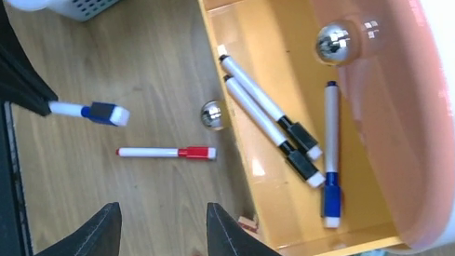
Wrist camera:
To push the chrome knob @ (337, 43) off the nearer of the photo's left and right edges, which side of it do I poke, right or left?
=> left
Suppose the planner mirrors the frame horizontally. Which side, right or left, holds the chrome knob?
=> left
